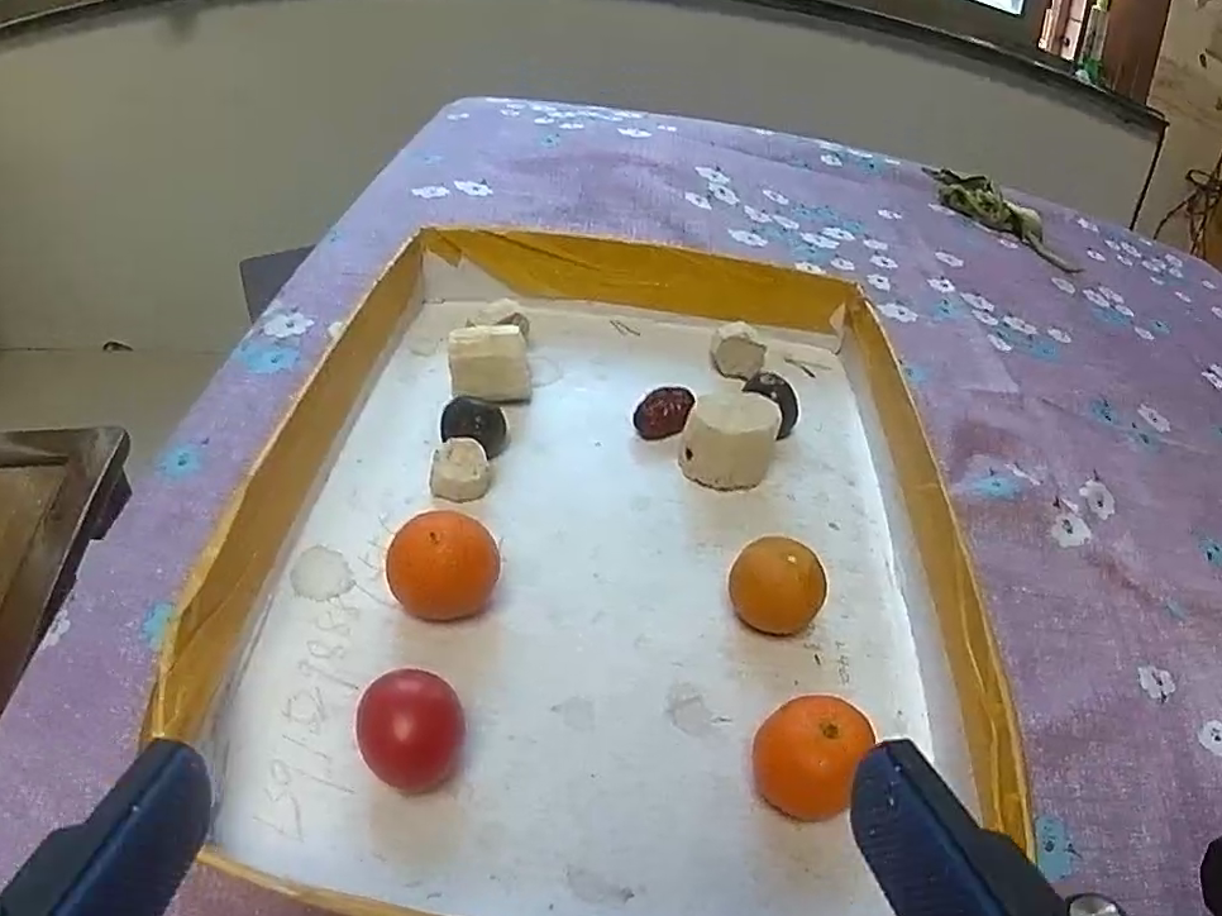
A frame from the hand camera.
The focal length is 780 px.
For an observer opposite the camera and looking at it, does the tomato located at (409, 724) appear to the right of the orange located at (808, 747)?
yes

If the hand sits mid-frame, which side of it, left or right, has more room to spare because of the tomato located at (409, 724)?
right

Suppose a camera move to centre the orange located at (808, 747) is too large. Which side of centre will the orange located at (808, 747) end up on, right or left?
left

